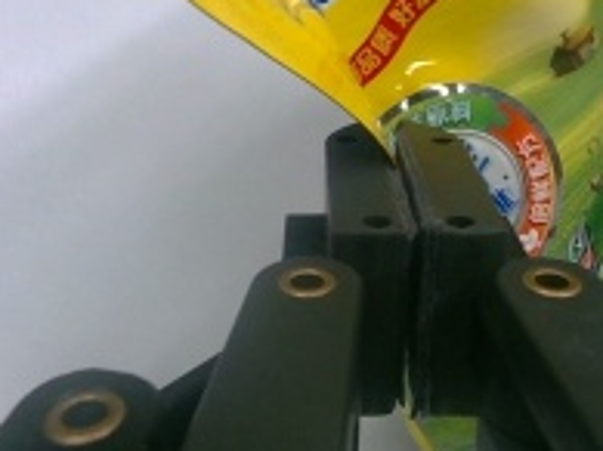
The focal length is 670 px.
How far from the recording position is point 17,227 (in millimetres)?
212

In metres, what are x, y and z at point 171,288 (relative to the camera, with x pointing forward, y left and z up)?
(0.204, 0.038, -0.019)

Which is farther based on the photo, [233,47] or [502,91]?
[233,47]

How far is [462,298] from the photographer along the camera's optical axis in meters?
0.081

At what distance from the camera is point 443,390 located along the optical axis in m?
0.085

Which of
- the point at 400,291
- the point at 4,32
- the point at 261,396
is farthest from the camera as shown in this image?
the point at 4,32

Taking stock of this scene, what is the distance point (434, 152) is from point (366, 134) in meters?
0.021

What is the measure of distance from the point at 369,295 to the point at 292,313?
0.055ft

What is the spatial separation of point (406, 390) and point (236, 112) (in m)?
0.185

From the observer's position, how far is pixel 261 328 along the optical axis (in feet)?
0.224

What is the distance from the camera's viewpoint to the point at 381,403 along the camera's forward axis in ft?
0.285

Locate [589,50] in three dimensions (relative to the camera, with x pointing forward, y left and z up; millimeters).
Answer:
(121, -54, 33)

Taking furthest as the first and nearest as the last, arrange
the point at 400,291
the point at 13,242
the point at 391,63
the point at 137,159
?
the point at 137,159 > the point at 13,242 > the point at 391,63 > the point at 400,291

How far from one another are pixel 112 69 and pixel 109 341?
120mm

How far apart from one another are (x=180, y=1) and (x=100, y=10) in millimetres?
35

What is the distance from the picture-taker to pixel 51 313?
0.195 metres

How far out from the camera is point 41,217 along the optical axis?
215 millimetres

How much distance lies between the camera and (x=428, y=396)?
8.6 centimetres

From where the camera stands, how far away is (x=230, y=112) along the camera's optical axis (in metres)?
0.257

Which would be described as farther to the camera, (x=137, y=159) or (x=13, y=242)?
(x=137, y=159)

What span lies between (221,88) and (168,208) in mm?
65

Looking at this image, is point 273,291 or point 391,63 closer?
point 273,291

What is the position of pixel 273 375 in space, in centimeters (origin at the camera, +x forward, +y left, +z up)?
(6.2, 0.2, -1.4)
